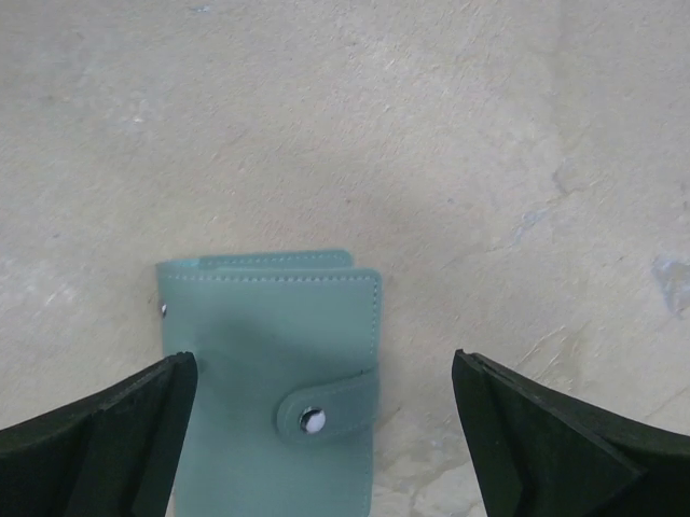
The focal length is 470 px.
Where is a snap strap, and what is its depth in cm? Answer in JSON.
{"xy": [327, 411], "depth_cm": 17.1}
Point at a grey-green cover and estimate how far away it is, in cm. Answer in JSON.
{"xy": [273, 312], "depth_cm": 16.4}
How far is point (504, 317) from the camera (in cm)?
20.4
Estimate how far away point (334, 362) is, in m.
0.172
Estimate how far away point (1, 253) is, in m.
0.170
